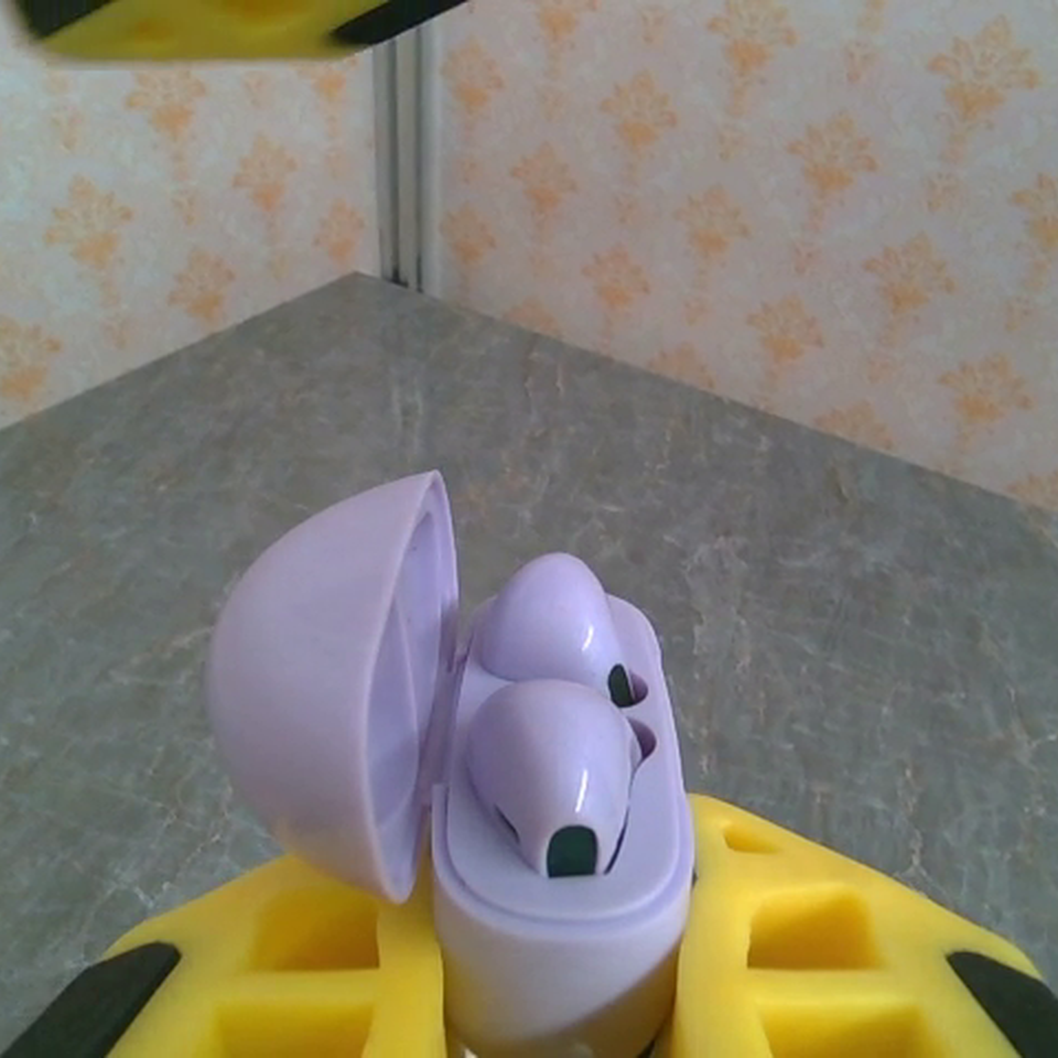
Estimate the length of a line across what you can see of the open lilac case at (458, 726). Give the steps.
True size ≈ 4.4 cm
Opposite edges: (285, 538), (673, 959)
Size in the image = √((673 - 285)² + (959 - 538)²) = 573 px
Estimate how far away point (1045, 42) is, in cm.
47.6
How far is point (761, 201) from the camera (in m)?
0.598
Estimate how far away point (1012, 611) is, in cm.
46.2
